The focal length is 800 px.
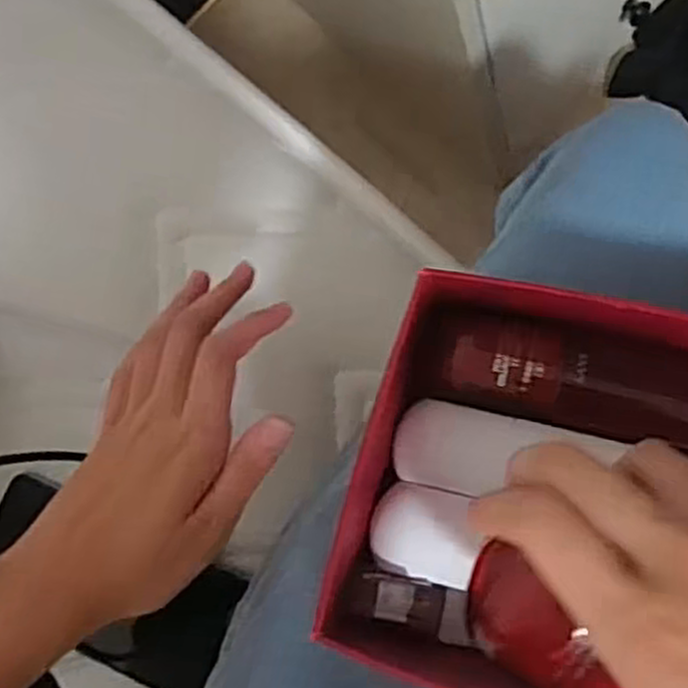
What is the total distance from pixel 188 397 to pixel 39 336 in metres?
0.202

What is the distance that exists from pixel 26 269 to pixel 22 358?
0.186 feet

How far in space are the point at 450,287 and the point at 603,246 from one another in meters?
0.119

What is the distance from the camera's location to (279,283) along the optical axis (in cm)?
48.8

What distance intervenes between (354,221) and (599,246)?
170 mm

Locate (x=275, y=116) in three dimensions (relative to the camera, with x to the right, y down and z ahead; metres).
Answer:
(-0.040, -0.147, 0.517)

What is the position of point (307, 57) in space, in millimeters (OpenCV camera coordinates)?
(-42, -378, 1046)

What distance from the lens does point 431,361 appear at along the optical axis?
1.099 ft

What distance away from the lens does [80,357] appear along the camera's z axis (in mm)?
543

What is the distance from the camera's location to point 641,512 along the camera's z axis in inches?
8.34

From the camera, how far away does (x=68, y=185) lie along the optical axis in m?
0.541

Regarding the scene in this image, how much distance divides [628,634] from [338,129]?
0.958m

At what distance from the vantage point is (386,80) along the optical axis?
1.049m

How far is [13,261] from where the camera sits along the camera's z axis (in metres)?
0.543

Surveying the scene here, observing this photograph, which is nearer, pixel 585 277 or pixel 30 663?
pixel 30 663

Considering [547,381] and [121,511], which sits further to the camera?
[121,511]

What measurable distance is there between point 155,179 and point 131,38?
0.313ft

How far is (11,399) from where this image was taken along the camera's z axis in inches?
20.93

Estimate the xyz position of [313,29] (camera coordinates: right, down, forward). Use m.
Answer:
(-0.034, -0.411, 1.033)

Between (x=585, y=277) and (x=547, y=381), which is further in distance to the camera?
(x=585, y=277)

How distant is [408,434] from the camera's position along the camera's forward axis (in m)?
0.343
